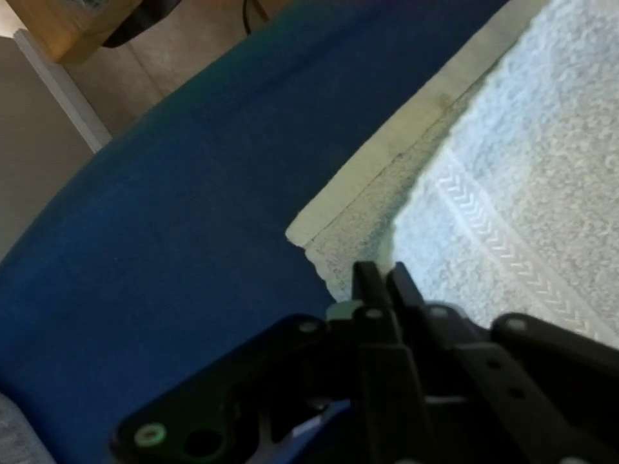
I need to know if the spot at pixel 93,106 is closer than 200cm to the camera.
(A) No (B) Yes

(B)

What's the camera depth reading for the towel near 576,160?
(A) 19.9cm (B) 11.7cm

(A)

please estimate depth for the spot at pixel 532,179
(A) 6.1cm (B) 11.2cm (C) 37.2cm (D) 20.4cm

(D)

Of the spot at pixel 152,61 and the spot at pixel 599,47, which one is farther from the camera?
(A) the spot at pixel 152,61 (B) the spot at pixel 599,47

(A)

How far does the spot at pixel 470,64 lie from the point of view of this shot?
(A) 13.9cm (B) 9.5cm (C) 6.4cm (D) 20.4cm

(D)

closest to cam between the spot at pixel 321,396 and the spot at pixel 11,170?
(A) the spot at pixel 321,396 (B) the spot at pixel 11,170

(A)

